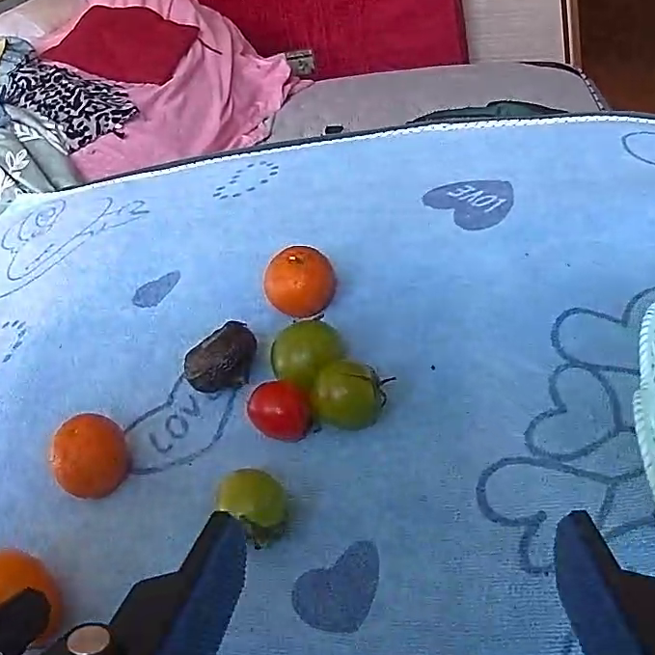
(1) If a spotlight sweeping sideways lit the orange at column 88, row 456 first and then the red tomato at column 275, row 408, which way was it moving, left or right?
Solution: right
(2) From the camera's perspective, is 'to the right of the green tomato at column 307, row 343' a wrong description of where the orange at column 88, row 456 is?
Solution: yes
